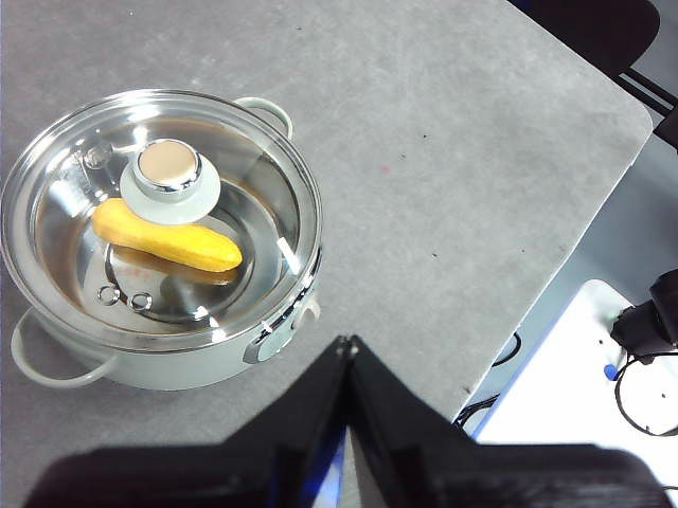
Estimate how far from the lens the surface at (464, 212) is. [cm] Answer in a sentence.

Its depth is about 63 cm.

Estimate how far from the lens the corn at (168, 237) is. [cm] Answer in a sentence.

Its depth is about 42 cm.

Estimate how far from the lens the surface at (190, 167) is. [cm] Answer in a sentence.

Its depth is about 35 cm.

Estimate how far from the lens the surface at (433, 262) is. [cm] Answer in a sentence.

Its depth is about 58 cm.

